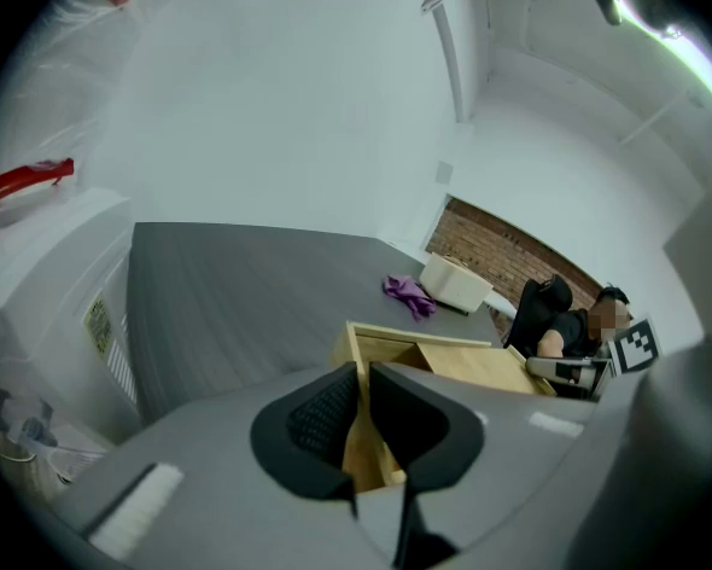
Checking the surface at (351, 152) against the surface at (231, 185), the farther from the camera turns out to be the surface at (351, 152).
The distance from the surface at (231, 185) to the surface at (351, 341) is 50 centimetres.
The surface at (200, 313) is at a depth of 18 centimetres.
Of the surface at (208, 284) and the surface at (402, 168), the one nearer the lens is the surface at (208, 284).
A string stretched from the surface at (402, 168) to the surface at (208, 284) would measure 118 centimetres.
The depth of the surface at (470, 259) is 175 centimetres.
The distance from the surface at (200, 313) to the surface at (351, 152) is 75 centimetres.
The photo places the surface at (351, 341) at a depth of 14 centimetres.
